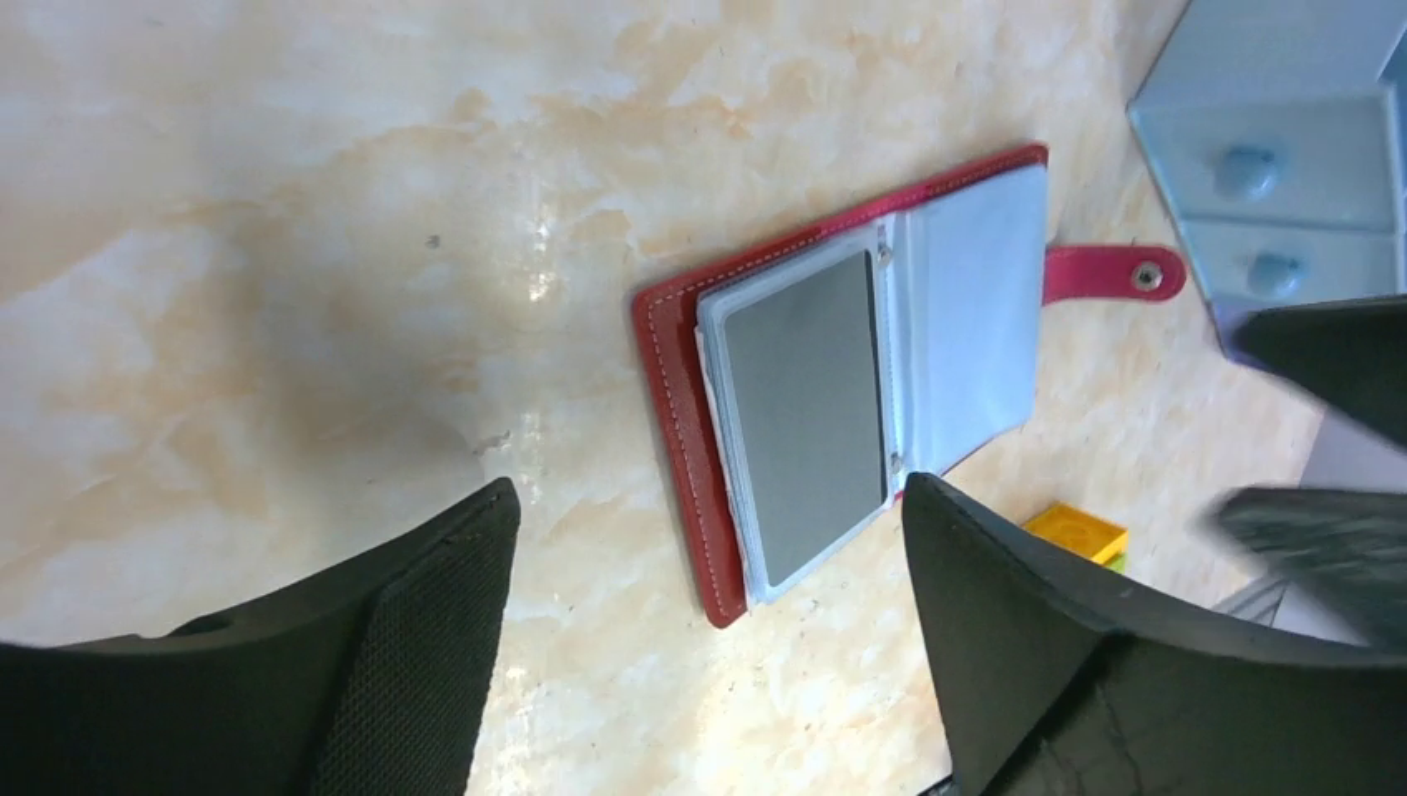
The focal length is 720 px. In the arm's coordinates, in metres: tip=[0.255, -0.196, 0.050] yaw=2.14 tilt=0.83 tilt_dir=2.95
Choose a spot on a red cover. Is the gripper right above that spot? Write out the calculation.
Red cover: at (1087, 269)
Spot straight below the gripper: (626, 440)
Gap right in the image ≈ 0.185 m
Gap up in the image ≈ 0.030 m
Image right, in the arm's axes = (cos(yaw), sin(yaw)) = (cos(2.14), sin(2.14)) = (-0.539, 0.842)
Image up, in the arm's axes = (-sin(yaw), cos(yaw)) = (-0.842, -0.539)
Move = gap right × image right + gap up × image up = 0.185 × (-0.539, 0.842) + 0.030 × (-0.842, -0.539) = (-0.125, 0.140) m
Target = tip + move = (0.255, -0.196) + (-0.125, 0.140) = (0.130, -0.056) m
Distance to move = √((-0.125)² + 0.140²) = 0.188 m
Lined up (within 0.02 m)? 0.188 ≥ 0.02, so no
